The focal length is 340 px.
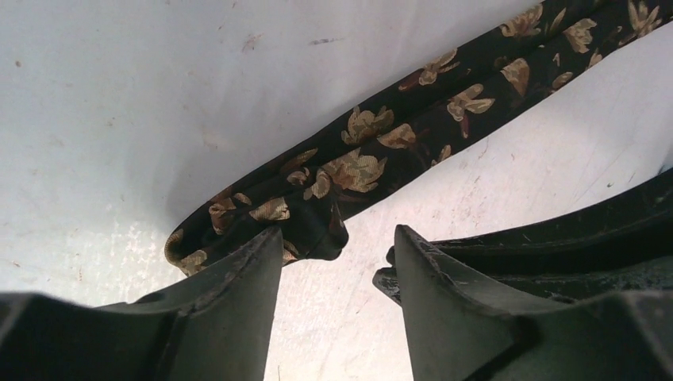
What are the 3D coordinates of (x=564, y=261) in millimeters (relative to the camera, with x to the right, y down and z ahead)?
(79, 25, 119)

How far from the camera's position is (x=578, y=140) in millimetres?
289

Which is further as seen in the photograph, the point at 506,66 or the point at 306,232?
the point at 506,66

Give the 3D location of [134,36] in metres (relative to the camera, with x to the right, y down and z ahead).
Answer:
(-0.070, -0.053, 0.116)

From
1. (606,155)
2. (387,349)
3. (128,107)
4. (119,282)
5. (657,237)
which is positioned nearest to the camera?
(657,237)

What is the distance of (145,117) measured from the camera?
0.417 ft

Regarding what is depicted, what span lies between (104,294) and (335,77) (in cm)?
13.9

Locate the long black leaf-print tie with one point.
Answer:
(373, 151)

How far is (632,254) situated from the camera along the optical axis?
0.106m

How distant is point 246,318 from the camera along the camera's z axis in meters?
0.099

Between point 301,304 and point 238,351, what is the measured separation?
0.113 m

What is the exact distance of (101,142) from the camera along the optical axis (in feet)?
0.404

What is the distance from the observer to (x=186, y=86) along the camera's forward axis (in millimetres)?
130

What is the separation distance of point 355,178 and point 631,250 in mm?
107

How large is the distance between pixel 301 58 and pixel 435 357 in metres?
0.124

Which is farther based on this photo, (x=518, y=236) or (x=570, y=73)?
(x=570, y=73)

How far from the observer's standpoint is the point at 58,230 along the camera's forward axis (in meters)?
0.127

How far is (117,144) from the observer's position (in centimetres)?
12.6
